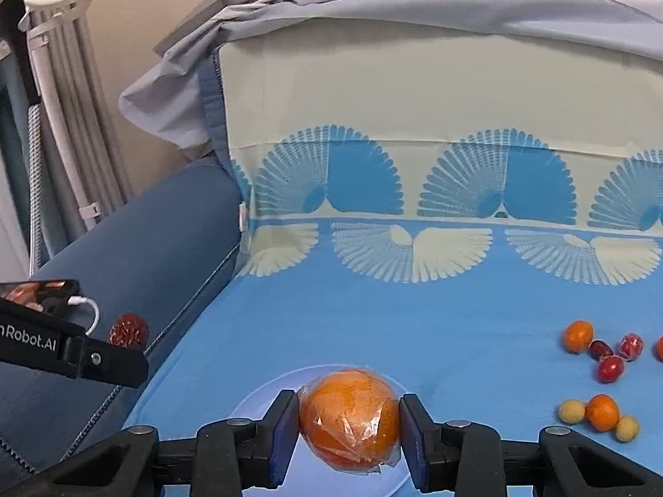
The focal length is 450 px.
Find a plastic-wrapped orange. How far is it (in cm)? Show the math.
Location: (348, 411)
Edge pixels: (349, 369), (349, 471)
Size in the image = 471 - 369 = 102 px
True size: about 3.3 cm
Distance = focal length * true size / size in the image = 450 * 3.3 / 102 = 14.6 cm
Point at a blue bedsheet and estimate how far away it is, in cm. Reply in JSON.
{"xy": [501, 338], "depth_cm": 53.8}
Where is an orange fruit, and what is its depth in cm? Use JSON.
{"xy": [601, 408], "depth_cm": 38.3}
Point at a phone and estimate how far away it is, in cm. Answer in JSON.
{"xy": [48, 297], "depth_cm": 41.7}
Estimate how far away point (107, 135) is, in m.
1.024
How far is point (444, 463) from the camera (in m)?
0.092
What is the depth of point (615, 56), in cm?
57.4
